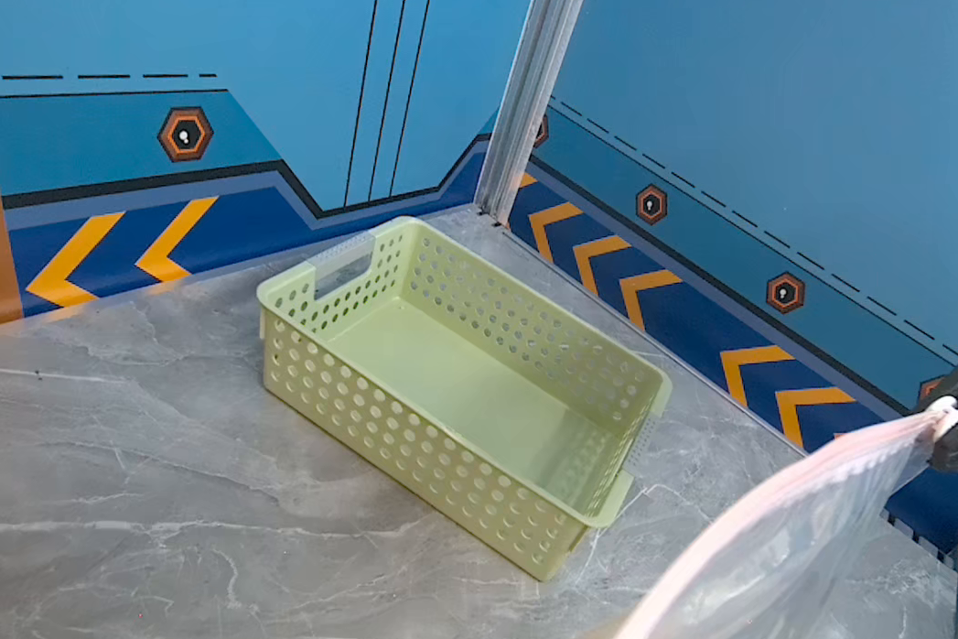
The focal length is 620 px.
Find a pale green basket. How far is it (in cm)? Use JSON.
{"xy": [433, 362], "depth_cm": 58.6}
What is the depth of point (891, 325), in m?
0.687
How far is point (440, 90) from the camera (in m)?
0.723
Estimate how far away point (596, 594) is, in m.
0.469
